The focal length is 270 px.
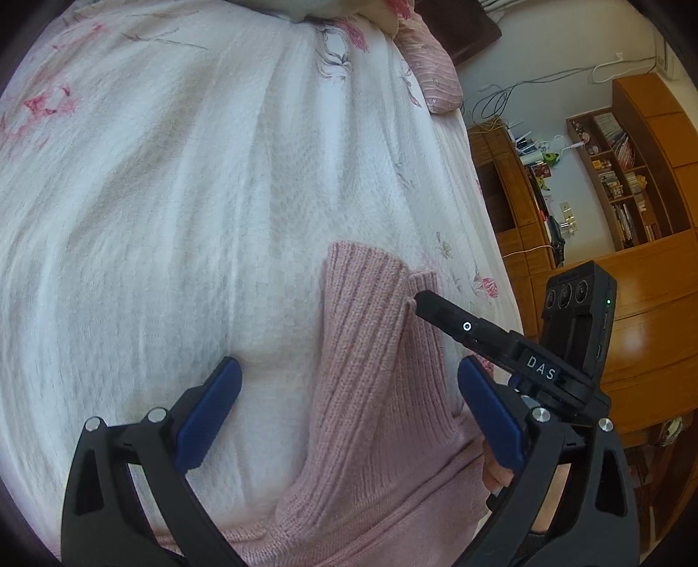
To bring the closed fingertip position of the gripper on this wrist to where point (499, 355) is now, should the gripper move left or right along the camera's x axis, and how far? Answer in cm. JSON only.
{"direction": "right", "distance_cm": 8.2}

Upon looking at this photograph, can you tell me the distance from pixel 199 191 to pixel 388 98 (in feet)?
1.111

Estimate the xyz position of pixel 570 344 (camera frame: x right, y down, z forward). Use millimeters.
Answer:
(159, 42, 144)

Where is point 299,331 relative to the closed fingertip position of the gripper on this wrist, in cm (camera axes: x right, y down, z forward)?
(-2.6, -1.2, 0.1)

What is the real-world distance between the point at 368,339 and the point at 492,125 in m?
2.209

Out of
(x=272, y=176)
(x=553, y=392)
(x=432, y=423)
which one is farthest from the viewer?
(x=432, y=423)

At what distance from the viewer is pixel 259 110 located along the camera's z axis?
146 mm

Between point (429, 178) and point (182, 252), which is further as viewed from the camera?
point (429, 178)

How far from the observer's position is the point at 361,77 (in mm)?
272

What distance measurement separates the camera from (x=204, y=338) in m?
0.097

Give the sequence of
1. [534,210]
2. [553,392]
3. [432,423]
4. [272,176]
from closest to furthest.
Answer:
[553,392] < [272,176] < [432,423] < [534,210]

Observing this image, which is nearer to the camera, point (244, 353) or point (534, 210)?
point (244, 353)

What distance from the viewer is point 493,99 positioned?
1.377m

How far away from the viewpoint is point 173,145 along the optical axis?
10.0cm

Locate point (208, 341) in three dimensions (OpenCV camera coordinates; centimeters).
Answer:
(-5.9, 2.3, 9.8)

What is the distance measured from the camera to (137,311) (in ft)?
0.256

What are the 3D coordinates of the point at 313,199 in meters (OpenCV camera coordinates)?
(-0.025, -0.056, 0.166)

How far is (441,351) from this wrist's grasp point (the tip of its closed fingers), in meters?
0.090

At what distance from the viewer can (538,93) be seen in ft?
3.984

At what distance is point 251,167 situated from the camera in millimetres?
133

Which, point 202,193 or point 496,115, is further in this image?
point 496,115

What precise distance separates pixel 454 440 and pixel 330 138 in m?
0.274

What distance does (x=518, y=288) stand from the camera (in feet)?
4.823

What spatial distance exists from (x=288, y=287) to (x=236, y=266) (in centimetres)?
2.9

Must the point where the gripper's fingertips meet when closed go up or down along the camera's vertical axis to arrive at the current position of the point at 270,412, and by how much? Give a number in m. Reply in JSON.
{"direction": "down", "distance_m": 0.024}

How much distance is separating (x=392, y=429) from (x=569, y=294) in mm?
169
